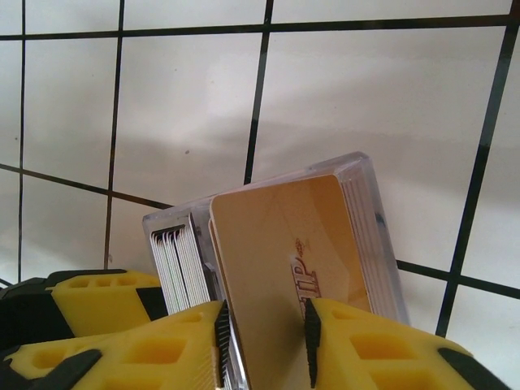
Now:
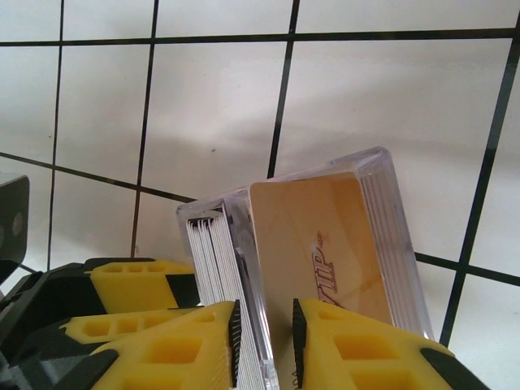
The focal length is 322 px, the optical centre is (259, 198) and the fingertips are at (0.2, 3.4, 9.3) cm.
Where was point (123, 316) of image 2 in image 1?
[82, 340]
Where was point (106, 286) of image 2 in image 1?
[69, 304]
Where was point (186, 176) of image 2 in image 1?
[159, 180]
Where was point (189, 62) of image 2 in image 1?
[160, 57]
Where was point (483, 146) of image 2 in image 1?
[475, 143]
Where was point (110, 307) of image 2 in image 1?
[73, 327]
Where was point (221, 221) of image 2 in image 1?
[187, 234]
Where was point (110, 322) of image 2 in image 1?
[65, 349]
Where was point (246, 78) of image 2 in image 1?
[220, 73]
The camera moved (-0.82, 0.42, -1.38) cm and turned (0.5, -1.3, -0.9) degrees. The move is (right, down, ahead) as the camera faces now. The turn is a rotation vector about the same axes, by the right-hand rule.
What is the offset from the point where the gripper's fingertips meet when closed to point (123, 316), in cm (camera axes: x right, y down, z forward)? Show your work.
In image 1: (82, 340)
Lens distortion: small
Without the rotation = (82, 340) rotated by (-0.5, 1.3, 0.9) degrees = (89, 339)
Parallax in x = 89 - 123 = -34 px
Pixels from centre = 89 - 259 = -170 px
Depth = (focal length * move right - pixels from centre * move ahead) / parallax = (322 * (-0.82) - (-170) * (-1.38)) / (-34) = (-264.04 - 234.6) / (-34) = -498.64 / (-34) = 14.7 cm
Right of the camera = (x - centre x) * depth / focal length = (123 - 259) * 14.7 / 322 = -6.2 cm
Down from the camera = (y - centre y) * depth / focal length = (316 - 198) * 14.7 / 322 = 5.4 cm
From the fingertips = (right, down, depth) - fingertips = (-6.2, 5.4, 14.7) - (0.2, 3.4, 9.3) = (-6.4, 2.0, 5.4) cm
Is that point where the fingertips would close? no
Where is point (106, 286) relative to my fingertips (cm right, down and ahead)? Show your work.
In image 1: (69, 304)
Lens distortion: small
Without the rotation = (69, 304) rotated by (-0.5, 1.3, 0.9) degrees = (77, 303)
Parallax in x = 77 - 106 = -29 px
Pixels from centre = 77 - 259 = -182 px
Depth = (focal length * move right - pixels from centre * move ahead) / parallax = (322 * (-0.82) - (-182) * (-1.38)) / (-29) = (-264.04 - 251.16) / (-29) = -515.2 / (-29) = 17.8 cm
Right of the camera = (x - centre x) * depth / focal length = (106 - 259) * 17.8 / 322 = -8.5 cm
Down from the camera = (y - centre y) * depth / focal length = (286 - 198) * 17.8 / 322 = 4.9 cm
From the fingertips = (right, down, depth) - fingertips = (-8.5, 4.9, 17.8) - (0.2, 3.4, 9.3) = (-8.7, 1.5, 8.5) cm
Is that point where the fingertips would close? no
